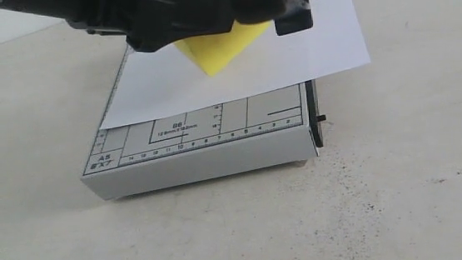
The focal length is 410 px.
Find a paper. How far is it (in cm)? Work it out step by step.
Position in the image: (161, 85)
Endpoints: (115, 94), (358, 26)
Size in pixels = √((358 − 115)² + (94 − 26)²) = 252 px
Physical size ≈ 21.3 cm
Distance = focal length × physical size ÷ size in pixels = 410 × 21.3 ÷ 252 = 34.7 cm
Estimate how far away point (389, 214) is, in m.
0.251
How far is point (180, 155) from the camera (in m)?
0.290
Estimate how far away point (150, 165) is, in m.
0.297
